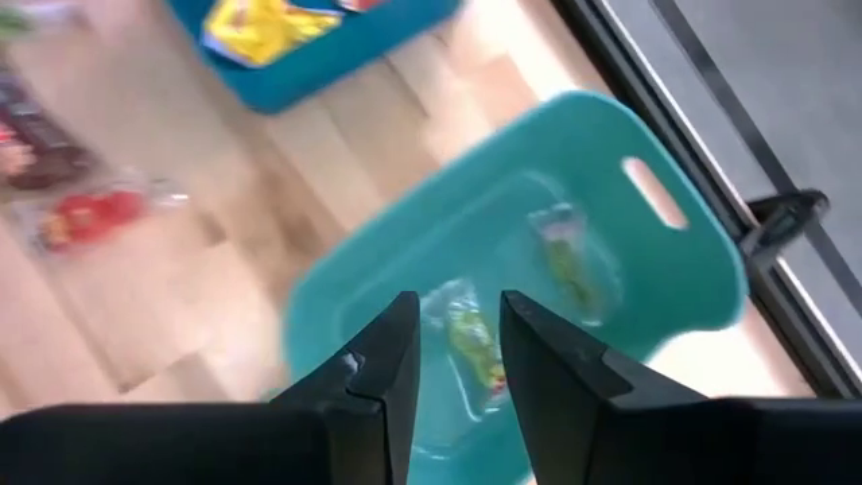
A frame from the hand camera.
**left/right distance from the fingertips to the teal bin near column 675, row 291
Give it in meters. Return JSON. Use signs: + is right.**
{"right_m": 0.13}

**Estimate depth: the teal bin near column 675, row 291. Give it in meters. Return JSON.**
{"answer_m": 0.25}

